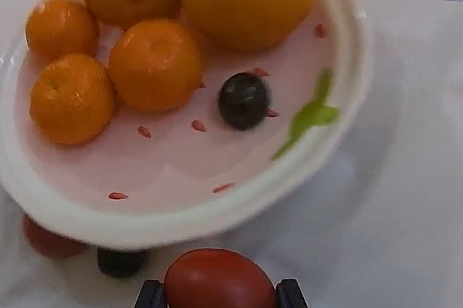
Stretching a string straight from the camera to each, which of the small dark round fruit located at x=243, y=97 or the red cherry tomato located at x=220, y=295 needs less string? Return JSON.
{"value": "the red cherry tomato"}
If a function returns true when its first argument is farther from the camera, does `check(the red cherry tomato located at x=220, y=295, the small dark round fruit located at x=243, y=97)` return true? Return JSON.
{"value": "no"}
